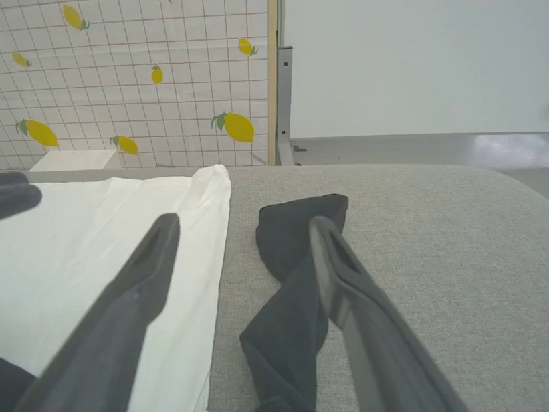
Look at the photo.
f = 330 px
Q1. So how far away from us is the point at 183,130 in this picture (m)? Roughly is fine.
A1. The z-distance from the camera to the point at 183,130 is 0.85 m.

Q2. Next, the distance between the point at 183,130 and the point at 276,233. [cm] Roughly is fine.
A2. The vector from the point at 183,130 to the point at 276,233 has a length of 65 cm.

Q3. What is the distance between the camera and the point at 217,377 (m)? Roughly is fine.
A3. Along the camera's viewing axis, the point at 217,377 is 0.21 m out.

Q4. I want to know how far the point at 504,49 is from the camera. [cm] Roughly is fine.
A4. The z-distance from the camera to the point at 504,49 is 94 cm.

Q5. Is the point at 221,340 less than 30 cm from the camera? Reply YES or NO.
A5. YES

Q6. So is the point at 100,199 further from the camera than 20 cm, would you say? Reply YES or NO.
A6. YES

